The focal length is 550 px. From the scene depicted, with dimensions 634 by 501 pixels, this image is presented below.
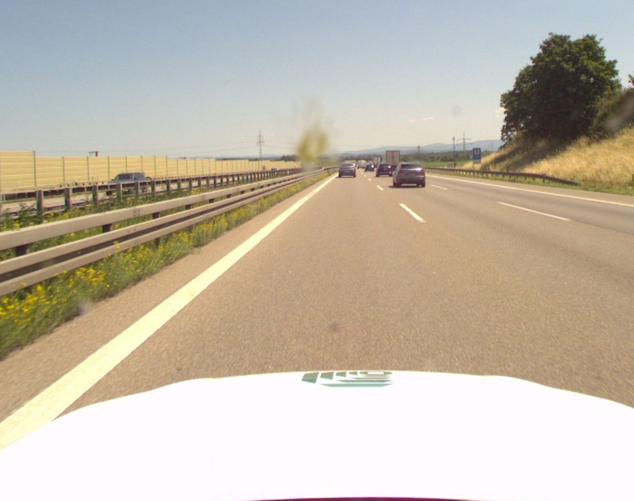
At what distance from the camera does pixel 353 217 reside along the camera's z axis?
15.4 meters

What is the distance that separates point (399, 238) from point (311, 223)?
11.7 feet

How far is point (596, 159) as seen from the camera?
1536 inches

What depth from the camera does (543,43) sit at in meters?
53.7

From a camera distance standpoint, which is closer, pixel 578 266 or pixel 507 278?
pixel 507 278

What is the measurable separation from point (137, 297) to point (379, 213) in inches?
430

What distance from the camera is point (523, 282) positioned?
696 cm

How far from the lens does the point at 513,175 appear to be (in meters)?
44.6

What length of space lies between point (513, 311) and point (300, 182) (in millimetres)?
27783

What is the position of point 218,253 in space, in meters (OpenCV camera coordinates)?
(-1.67, 0.01, 9.68)

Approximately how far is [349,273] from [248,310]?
215 cm

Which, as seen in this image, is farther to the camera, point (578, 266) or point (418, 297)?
point (578, 266)

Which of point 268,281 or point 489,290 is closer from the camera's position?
point 489,290

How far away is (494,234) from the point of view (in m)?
11.6

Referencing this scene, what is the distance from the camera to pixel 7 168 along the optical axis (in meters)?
45.8

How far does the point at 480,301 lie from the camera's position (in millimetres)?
6135

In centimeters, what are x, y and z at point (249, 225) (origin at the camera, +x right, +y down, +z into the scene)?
(-167, -68, 1415)

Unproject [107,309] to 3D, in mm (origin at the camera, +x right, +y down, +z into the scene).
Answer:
(-2202, 576, 6144)

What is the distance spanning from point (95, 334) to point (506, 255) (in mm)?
6294

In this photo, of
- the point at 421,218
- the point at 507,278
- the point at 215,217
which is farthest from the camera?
the point at 421,218

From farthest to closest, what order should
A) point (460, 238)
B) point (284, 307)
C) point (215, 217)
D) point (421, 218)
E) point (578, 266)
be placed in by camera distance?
point (421, 218)
point (215, 217)
point (460, 238)
point (578, 266)
point (284, 307)

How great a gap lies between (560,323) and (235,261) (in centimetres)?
516

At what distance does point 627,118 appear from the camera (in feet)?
147
